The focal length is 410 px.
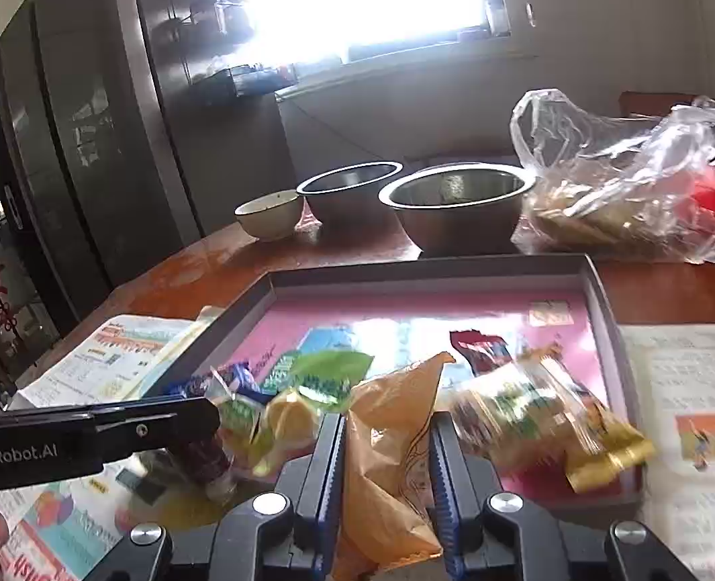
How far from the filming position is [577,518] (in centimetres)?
12.7

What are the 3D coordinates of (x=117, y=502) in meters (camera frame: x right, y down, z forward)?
(-0.170, 0.141, 0.223)

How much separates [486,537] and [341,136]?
1476mm

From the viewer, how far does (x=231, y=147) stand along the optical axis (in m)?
1.183

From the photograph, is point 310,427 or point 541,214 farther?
point 541,214

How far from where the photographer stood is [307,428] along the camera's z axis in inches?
8.47

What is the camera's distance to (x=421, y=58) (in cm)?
119.4

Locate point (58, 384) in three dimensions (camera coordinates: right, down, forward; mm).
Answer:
(-364, 104, 393)

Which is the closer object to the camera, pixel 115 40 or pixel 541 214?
pixel 541 214

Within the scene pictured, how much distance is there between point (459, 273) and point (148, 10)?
3.618ft

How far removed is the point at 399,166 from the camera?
62.4 centimetres

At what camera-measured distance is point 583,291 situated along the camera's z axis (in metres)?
0.299

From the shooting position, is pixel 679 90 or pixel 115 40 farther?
pixel 679 90

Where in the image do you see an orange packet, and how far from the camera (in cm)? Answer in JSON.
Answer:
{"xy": [395, 453], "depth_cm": 10.9}

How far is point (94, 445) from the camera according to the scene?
10.7cm

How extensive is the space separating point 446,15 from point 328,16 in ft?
1.392

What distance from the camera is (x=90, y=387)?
0.372 meters

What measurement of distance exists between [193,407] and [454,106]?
1.317 meters
